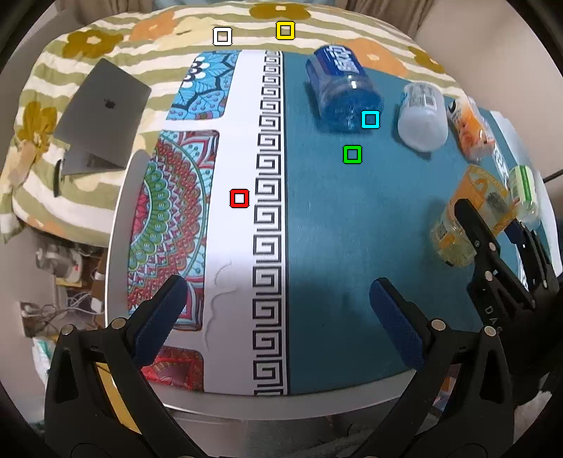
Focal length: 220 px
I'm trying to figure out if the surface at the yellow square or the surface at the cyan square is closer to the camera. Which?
the surface at the cyan square
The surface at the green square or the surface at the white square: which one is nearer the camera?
the surface at the green square
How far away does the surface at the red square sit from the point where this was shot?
approx. 175 millimeters
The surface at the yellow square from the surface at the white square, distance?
approx. 219 millimeters
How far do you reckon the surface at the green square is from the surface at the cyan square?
approx. 43 millimeters
